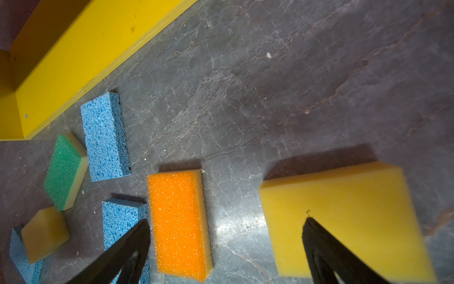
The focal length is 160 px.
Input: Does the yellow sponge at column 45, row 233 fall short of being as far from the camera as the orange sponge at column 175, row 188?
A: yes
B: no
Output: B
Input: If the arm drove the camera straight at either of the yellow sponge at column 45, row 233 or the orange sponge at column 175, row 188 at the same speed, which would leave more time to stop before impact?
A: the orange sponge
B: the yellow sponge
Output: B
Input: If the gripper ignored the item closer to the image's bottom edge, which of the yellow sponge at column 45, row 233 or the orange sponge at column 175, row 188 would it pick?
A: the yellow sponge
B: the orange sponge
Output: B
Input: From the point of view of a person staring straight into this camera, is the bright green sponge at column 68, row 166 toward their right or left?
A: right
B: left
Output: A
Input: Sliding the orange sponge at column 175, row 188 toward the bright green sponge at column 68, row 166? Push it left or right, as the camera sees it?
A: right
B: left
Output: B
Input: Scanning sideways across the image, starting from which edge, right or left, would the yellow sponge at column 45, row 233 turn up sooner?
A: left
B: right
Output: A
